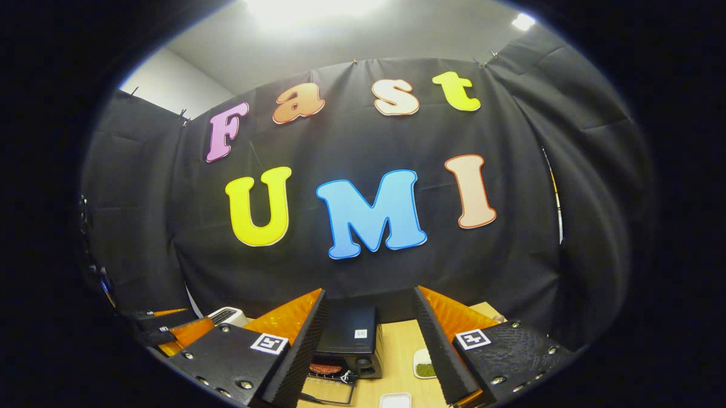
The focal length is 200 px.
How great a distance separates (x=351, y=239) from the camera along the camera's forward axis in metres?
0.64

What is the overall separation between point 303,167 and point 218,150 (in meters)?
0.48

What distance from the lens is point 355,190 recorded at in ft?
2.16

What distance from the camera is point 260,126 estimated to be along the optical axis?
693 mm

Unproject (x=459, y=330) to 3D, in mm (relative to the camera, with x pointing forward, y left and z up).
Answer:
(71, -50, -74)

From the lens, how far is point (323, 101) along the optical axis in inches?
27.58

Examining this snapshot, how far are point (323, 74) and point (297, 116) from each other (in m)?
0.32

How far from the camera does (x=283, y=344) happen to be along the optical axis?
0.06 meters

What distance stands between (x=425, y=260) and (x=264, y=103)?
1.02 m

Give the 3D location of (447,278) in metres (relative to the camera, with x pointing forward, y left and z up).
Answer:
(0.616, -0.311, -0.310)

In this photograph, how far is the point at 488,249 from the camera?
0.62 metres

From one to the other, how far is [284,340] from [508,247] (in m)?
0.85

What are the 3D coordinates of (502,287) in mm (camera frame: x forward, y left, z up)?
(589, -591, -393)

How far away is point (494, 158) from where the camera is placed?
661 mm

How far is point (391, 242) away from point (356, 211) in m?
0.17

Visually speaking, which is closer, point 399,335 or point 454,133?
point 399,335

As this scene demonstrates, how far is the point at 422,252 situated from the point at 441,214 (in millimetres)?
169

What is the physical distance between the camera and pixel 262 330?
0.232 feet

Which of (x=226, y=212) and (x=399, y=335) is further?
(x=226, y=212)

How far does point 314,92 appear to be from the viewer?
0.71 metres
